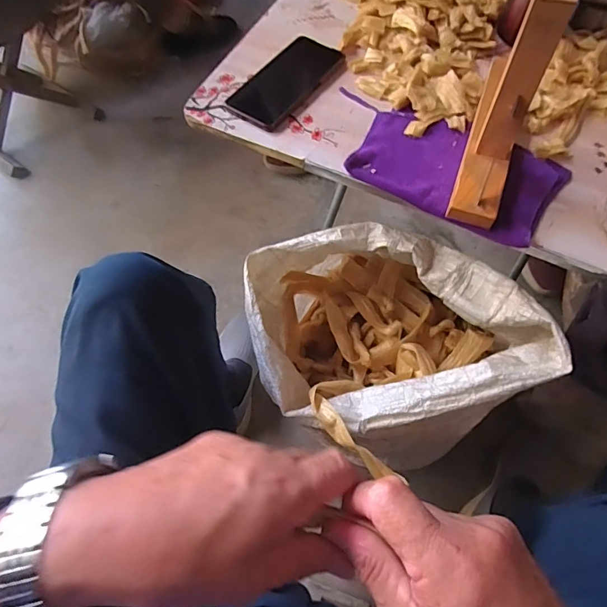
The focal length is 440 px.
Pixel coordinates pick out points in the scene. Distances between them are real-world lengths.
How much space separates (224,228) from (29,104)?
0.703m

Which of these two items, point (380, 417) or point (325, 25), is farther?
point (325, 25)

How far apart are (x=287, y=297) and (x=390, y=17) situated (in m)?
0.412

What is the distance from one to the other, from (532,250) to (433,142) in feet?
0.554

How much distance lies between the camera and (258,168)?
1144 millimetres

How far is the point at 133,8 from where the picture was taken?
1239 mm

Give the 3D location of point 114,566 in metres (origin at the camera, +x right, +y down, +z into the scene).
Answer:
(-0.077, 0.108, 0.177)

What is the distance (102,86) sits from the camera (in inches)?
52.96

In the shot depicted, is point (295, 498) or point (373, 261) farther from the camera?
point (373, 261)

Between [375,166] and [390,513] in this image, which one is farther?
[375,166]

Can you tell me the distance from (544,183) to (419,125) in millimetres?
153

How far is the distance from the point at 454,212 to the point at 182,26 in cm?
126.6

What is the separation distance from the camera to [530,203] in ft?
1.539

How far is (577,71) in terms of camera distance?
545 millimetres

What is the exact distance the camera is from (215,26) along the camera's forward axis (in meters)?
1.409

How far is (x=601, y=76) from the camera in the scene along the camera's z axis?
543 mm

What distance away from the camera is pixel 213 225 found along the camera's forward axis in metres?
1.105

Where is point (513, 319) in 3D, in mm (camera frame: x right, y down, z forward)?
(241, 19, 499)

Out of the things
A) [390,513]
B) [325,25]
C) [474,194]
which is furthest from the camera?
[325,25]

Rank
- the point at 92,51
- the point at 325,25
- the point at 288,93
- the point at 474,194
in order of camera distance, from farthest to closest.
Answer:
1. the point at 92,51
2. the point at 325,25
3. the point at 288,93
4. the point at 474,194

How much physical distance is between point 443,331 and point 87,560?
54.6cm

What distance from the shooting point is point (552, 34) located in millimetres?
365

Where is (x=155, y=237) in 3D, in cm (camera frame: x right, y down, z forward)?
(-36.7, -16.3, 108.1)
